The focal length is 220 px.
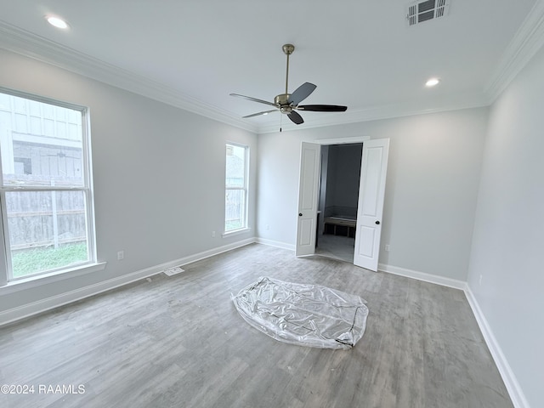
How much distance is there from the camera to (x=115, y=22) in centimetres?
194

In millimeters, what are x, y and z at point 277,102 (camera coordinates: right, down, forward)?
(57, -1054, 2268)

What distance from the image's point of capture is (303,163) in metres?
4.48

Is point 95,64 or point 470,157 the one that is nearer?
point 95,64

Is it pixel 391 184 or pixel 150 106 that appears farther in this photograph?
pixel 391 184

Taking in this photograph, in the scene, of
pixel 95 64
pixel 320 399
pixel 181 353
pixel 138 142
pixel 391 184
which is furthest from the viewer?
pixel 391 184

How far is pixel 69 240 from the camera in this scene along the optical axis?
2645 millimetres

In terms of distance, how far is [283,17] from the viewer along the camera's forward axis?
5.88 ft

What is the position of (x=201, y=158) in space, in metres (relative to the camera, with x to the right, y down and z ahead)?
(-1.30, -0.84, 4.02)

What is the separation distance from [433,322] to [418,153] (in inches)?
98.5

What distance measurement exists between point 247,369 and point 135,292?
1.97 meters

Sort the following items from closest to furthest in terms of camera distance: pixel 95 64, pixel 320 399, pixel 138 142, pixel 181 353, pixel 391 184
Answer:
pixel 320 399
pixel 181 353
pixel 95 64
pixel 138 142
pixel 391 184

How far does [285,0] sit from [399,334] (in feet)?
10.5

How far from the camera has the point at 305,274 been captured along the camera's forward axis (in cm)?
372

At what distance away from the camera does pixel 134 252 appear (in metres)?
3.20

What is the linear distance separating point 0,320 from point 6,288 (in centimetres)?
31

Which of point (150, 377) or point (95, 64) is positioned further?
point (95, 64)

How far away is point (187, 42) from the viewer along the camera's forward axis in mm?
2193

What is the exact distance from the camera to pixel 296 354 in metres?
1.97

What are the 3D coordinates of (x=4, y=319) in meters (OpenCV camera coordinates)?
(-2.69, 1.16, 2.20)

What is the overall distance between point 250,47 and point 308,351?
3007 mm

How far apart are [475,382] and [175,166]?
4246 millimetres

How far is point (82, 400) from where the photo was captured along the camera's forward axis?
1.49 metres
